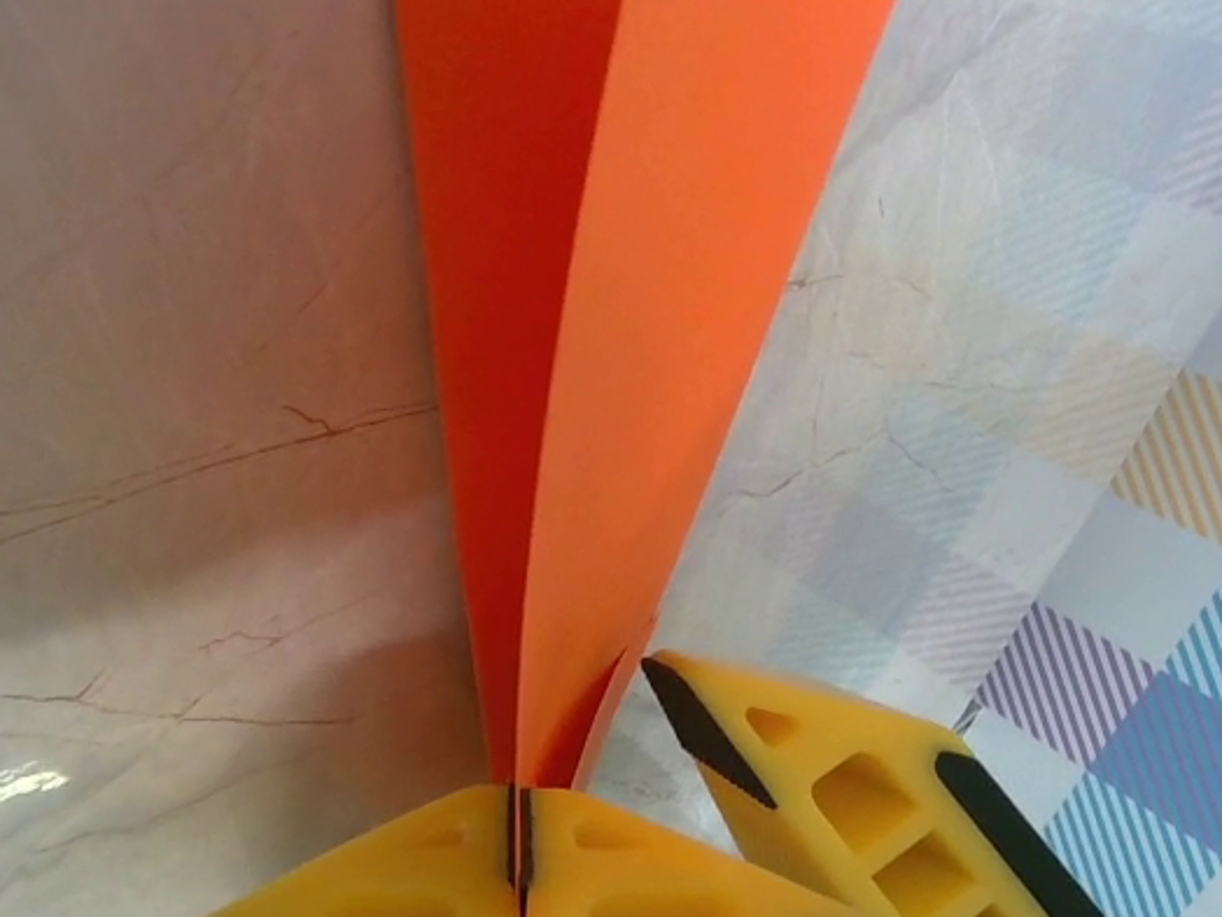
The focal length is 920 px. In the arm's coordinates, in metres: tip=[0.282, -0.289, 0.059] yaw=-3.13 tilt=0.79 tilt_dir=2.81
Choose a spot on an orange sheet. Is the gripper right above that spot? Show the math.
Orange sheet: pixel (633, 94)
Spot straight below the gripper: (293, 622)
Offset right in the picture ≈ 0.044 m
Offset up in the picture ≈ 0.057 m
Picture right, in the arm's axes = (cos(yaw), sin(yaw)) = (cos(-3.13), sin(-3.13)) = (-1.000, -0.012)
Picture up, in the arm's axes = (-sin(yaw), cos(yaw)) = (0.012, -1.000)
Move = offset right × picture right + offset up × picture up = 0.044 × (-1.000, -0.012) + 0.057 × (0.012, -1.000) = (-0.043, -0.058) m
Target = tip + move = (0.282, -0.289) + (-0.043, -0.058) = (0.239, -0.347) m
Length of the move = √((-0.043)² + (-0.058)²) = 0.072 m
Lined up (within 0.02 m)? 0.072 ≥ 0.02, so no
